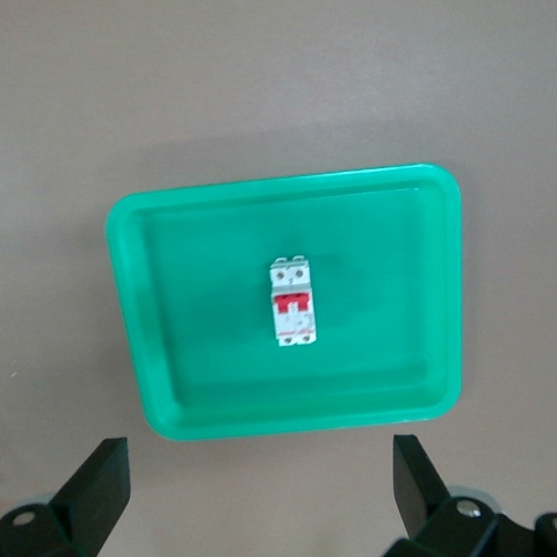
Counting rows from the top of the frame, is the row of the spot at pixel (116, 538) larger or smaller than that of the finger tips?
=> Larger
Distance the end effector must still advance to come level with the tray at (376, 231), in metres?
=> Approximately 0.291 m
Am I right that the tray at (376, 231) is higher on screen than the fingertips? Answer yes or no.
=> Yes
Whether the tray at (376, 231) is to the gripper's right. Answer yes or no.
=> Yes
